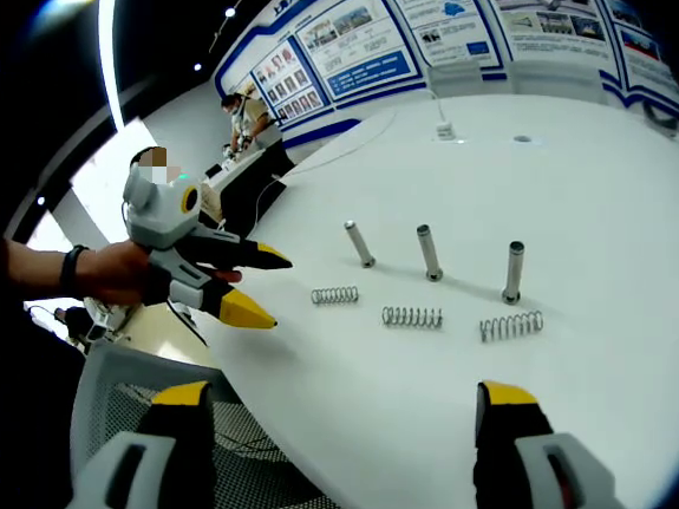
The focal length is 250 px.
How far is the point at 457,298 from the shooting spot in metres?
0.199

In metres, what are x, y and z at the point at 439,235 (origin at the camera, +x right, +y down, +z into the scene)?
(0.114, -0.023, 0.267)

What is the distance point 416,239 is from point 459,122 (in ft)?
1.592

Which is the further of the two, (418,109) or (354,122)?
(354,122)

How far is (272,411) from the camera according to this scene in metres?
0.189

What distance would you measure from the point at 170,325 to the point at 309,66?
10.737 ft

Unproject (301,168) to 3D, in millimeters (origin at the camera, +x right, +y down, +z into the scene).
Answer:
(-122, -279, 764)

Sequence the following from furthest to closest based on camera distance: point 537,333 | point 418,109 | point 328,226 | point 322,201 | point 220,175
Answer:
point 220,175 > point 418,109 > point 322,201 > point 328,226 > point 537,333

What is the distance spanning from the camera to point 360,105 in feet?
7.874

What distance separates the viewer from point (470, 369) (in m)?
0.148

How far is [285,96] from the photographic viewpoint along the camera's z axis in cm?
289.5

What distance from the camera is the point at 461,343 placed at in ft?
0.549

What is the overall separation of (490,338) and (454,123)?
1.991 ft

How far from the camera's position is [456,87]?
1.435 m

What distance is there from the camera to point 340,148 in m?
0.749

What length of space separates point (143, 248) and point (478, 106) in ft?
2.994

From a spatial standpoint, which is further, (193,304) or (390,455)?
(193,304)

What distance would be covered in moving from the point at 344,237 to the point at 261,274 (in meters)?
0.142

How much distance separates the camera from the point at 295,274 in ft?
1.092

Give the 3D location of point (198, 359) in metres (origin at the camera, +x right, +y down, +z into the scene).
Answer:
(-1.046, 0.756, 1.506)

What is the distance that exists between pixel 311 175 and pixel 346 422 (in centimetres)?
61.1

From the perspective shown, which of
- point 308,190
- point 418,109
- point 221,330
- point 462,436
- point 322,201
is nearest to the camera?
point 462,436

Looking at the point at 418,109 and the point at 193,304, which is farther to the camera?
the point at 418,109
